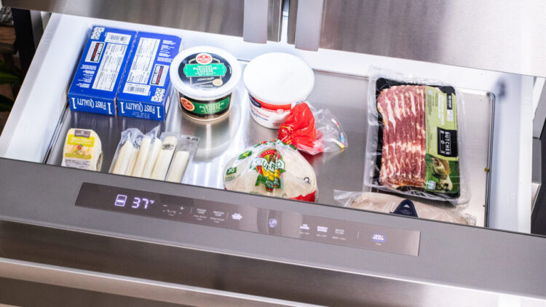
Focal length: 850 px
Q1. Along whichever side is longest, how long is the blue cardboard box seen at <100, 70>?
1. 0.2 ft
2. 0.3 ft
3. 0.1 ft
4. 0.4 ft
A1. 4.

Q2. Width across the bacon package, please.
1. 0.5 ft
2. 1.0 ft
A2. 1.

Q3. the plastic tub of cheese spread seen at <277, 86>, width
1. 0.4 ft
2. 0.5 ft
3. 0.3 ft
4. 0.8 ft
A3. 1.

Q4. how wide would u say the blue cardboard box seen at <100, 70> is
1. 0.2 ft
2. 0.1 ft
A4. 1.

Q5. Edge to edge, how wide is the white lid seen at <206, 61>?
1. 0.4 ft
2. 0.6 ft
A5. 1.

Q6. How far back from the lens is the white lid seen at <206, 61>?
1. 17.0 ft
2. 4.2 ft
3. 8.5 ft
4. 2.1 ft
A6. 2.

